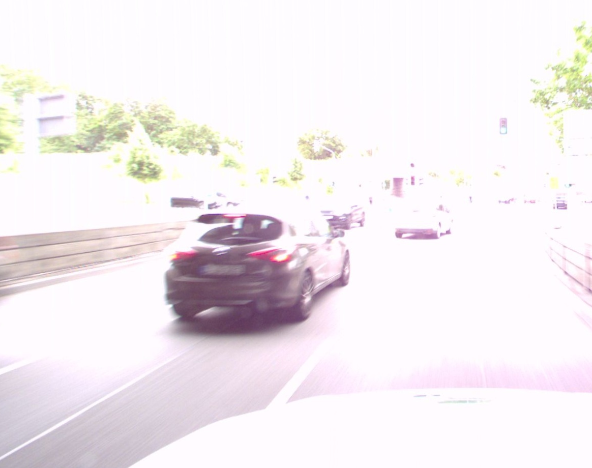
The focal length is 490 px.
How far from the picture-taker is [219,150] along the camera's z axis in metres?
85.4

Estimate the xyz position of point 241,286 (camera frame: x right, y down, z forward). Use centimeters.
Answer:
(-54, 60, 622)

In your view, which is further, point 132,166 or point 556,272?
point 132,166

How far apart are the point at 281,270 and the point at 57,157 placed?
69.2 meters

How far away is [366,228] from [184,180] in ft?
146

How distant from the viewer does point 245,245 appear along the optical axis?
6330 millimetres

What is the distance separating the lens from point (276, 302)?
6.28 meters

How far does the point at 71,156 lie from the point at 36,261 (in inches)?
2023

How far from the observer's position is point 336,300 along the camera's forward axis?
318 inches

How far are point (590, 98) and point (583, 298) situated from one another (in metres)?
21.5

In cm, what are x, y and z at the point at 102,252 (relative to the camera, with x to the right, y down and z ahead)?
(-398, 35, 1272)

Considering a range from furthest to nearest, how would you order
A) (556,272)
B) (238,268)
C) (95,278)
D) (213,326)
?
(95,278)
(556,272)
(213,326)
(238,268)

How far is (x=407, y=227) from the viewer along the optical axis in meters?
18.9

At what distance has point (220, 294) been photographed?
20.6ft

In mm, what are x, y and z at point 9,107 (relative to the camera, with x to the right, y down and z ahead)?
(-9813, -4655, 21617)

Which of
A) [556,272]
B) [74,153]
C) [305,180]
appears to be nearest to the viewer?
[556,272]

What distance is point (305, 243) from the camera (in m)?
7.03

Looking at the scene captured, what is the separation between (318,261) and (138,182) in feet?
200

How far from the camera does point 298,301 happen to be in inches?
263

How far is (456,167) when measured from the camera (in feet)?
242

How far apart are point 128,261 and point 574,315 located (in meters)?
10.3

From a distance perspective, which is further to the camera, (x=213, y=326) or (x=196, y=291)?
(x=213, y=326)

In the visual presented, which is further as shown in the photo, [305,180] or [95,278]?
[305,180]
